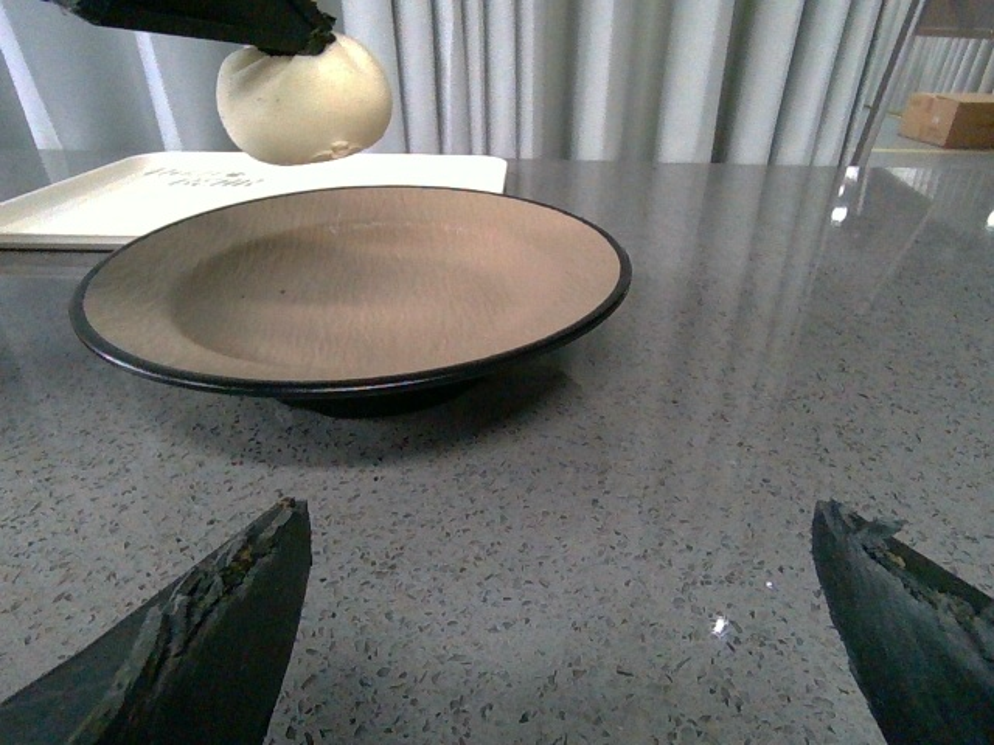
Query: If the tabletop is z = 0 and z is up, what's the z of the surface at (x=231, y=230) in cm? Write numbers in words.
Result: Five centimetres
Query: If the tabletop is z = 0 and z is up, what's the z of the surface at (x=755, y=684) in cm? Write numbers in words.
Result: Zero centimetres
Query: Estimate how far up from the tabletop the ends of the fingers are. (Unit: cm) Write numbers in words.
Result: Seven centimetres
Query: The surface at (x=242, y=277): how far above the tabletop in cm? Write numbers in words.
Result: Three centimetres
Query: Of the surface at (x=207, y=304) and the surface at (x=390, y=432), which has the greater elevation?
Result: The surface at (x=207, y=304)
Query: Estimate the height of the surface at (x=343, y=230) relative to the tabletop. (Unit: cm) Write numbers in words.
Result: Four centimetres
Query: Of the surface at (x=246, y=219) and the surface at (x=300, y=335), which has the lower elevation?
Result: The surface at (x=300, y=335)
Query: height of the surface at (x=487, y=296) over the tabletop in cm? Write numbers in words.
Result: Two centimetres
